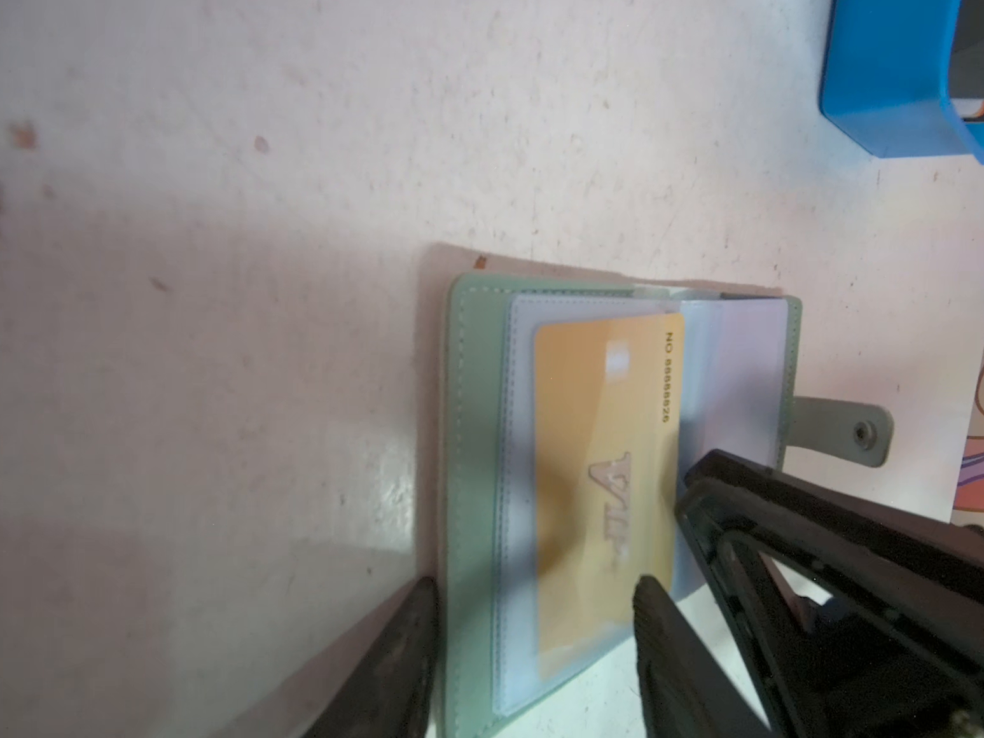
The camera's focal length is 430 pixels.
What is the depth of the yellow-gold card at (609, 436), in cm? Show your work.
Real size ≈ 8.5 cm
Opposite edges: (608, 319), (612, 632)
Size in pixels = √((612 − 608)² + (632 − 319)²) = 313 px
Distance = focal length × real size ÷ size in pixels = 430 × 8.5 ÷ 313 = 11.7 cm
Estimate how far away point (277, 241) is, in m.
0.07
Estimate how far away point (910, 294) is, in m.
0.28
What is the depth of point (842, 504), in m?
0.12
